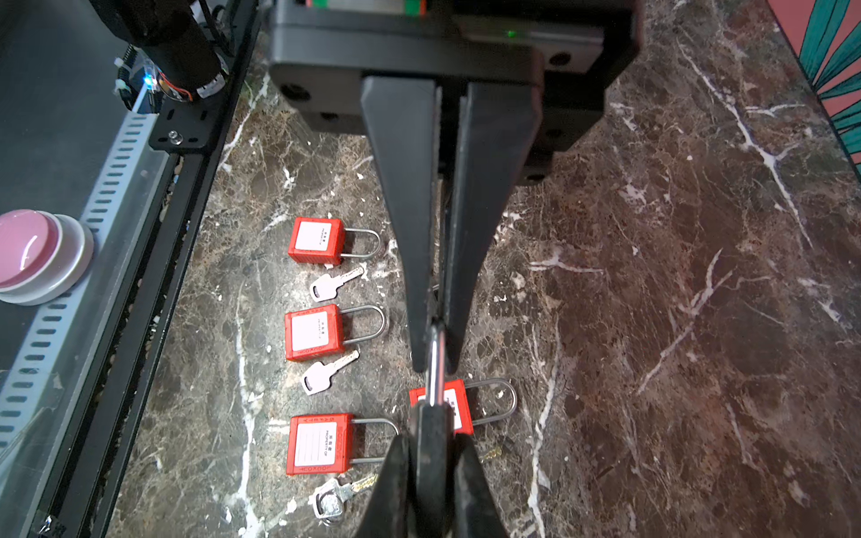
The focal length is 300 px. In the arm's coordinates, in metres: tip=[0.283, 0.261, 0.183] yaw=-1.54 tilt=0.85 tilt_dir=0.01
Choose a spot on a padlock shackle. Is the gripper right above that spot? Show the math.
Padlock shackle: pixel (357, 230)
Where the gripper would land: (423, 449)
Error right in the image ≈ -0.063 m
Error up in the image ≈ 0.168 m
Image right, in the arm's axes = (cos(yaw), sin(yaw)) = (cos(-1.54), sin(-1.54)) = (0.031, -1.000)
Image up, in the arm's axes = (-sin(yaw), cos(yaw)) = (1.000, 0.031)
Move = error right × image right + error up × image up = -0.063 × (0.031, -1.000) + 0.168 × (1.000, 0.031) = (0.166, 0.068) m
Target = tip + move = (0.283, 0.261) + (0.166, 0.068) = (0.449, 0.329) m
Length of the move = √(0.166² + 0.068²) = 0.179 m
Lined up (within 0.02 m)? 0.179 ≥ 0.02, so no
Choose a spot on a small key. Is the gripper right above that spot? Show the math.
Small key: pixel (318, 376)
Where the gripper would land: (423, 449)
Error right in the image ≈ -0.089 m
Error up in the image ≈ 0.036 m
Image right, in the arm's axes = (cos(yaw), sin(yaw)) = (cos(-1.54), sin(-1.54)) = (0.031, -1.000)
Image up, in the arm's axes = (-sin(yaw), cos(yaw)) = (1.000, 0.031)
Move = error right × image right + error up × image up = -0.089 × (0.031, -1.000) + 0.036 × (1.000, 0.031) = (0.033, 0.090) m
Target = tip + move = (0.283, 0.261) + (0.033, 0.090) = (0.316, 0.351) m
Length of the move = √(0.033² + 0.090²) = 0.096 m
Lined up (within 0.02 m)? 0.096 ≥ 0.02, so no
